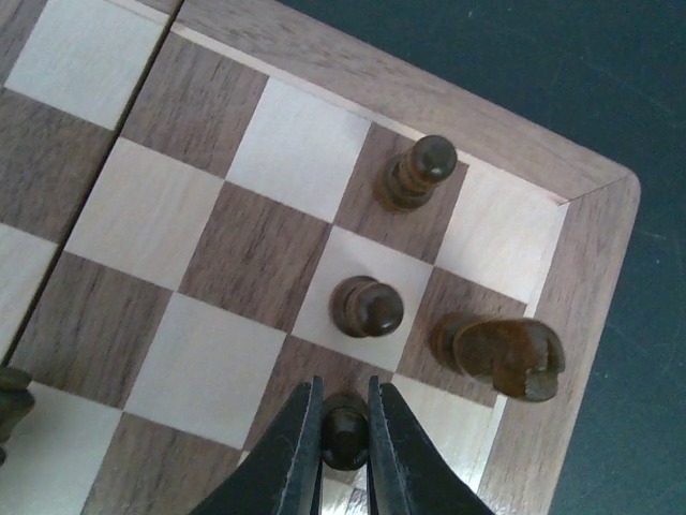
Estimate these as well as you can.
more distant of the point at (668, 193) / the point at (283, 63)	the point at (668, 193)
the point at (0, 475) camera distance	9.4 centimetres
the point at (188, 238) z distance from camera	10.5 centimetres
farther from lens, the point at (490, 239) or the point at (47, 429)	the point at (490, 239)
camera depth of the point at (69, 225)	10.1 centimetres
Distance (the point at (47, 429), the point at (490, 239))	12.1 centimetres
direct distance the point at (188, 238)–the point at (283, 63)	5.3 centimetres
